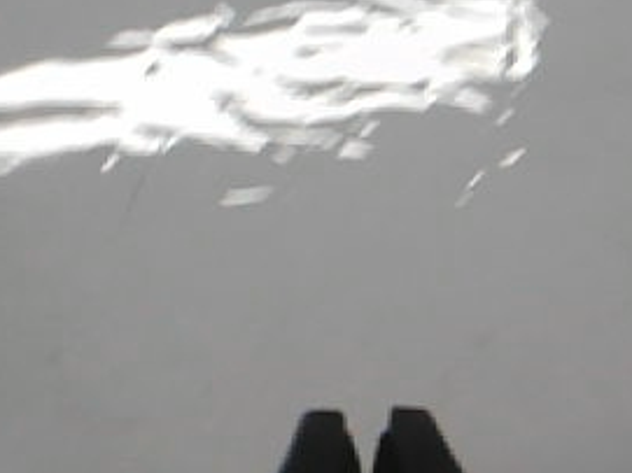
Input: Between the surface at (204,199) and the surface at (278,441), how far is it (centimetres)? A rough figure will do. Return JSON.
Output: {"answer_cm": 5}
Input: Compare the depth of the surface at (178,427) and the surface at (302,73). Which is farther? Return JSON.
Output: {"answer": "surface at (302,73)"}
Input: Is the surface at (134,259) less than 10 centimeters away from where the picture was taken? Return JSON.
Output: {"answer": false}
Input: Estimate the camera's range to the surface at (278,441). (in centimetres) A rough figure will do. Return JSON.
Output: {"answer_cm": 24}
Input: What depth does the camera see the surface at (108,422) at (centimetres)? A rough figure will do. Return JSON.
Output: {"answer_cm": 23}
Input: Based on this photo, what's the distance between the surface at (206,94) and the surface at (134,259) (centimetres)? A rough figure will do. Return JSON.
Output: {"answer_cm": 4}
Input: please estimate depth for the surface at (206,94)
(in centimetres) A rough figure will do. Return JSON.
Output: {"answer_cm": 26}
